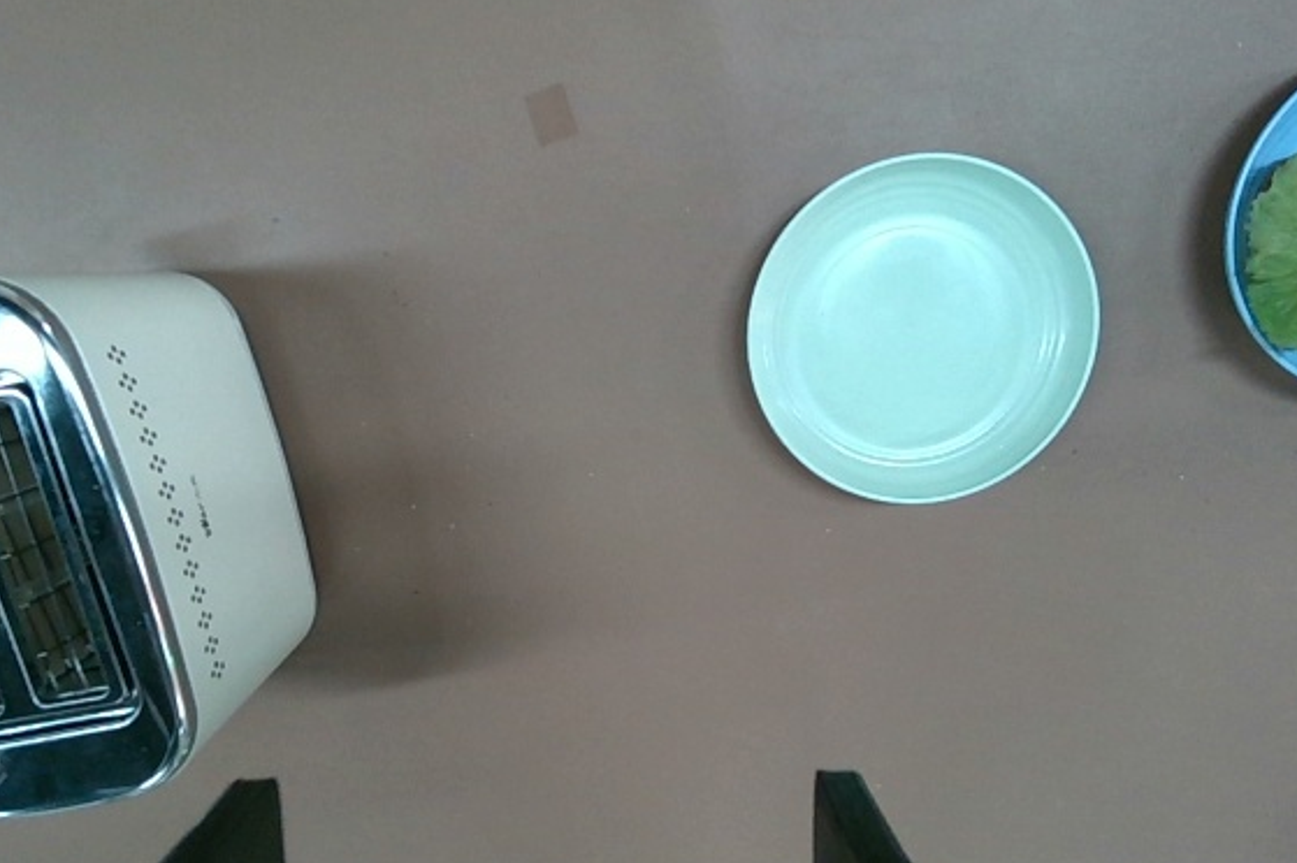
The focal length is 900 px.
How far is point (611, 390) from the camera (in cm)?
54.8
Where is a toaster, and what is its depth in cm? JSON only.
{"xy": [84, 421], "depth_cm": 38.1}
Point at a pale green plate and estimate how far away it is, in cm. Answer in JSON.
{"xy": [924, 300], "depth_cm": 52.3}
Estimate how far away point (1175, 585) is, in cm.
55.5
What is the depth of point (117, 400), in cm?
39.8
